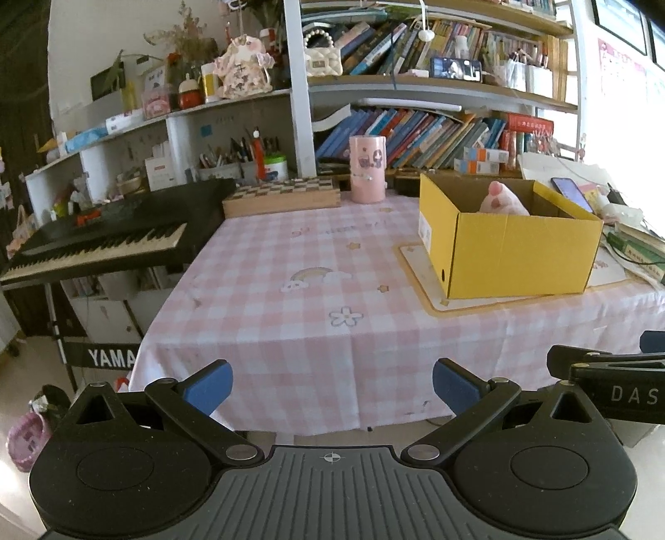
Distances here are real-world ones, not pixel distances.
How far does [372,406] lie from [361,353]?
0.111m

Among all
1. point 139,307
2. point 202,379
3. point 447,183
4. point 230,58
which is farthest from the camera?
point 139,307

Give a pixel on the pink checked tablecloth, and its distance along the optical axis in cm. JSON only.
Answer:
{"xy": [291, 291], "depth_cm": 43.0}

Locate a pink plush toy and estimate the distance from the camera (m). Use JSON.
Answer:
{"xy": [503, 202], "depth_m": 0.391}

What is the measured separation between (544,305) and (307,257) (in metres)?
0.373

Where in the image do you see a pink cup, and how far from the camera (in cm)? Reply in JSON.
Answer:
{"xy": [367, 169], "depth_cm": 69.1}

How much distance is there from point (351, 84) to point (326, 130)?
0.531 feet

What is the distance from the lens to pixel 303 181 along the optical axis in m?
0.780

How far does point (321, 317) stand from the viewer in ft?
1.233

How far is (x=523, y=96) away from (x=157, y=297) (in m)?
1.479

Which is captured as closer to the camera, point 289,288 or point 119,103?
point 289,288

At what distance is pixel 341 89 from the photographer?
0.814m

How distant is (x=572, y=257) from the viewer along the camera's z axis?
1.101ft

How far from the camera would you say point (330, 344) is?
351mm

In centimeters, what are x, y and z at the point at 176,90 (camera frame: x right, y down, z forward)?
(-49.6, -61.4, 73.7)

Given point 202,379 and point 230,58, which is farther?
point 230,58

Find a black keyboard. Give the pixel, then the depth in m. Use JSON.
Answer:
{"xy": [104, 241], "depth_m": 0.668}

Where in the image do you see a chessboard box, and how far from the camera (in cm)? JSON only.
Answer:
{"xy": [283, 195], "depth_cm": 70.3}

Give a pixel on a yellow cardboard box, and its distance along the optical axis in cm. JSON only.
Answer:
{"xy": [515, 254], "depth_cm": 34.1}

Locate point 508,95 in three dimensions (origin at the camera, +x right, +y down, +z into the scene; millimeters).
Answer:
(521, -573, 692)

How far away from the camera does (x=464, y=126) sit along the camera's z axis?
824mm

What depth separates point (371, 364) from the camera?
0.368 meters

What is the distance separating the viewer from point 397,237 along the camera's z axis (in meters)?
0.557
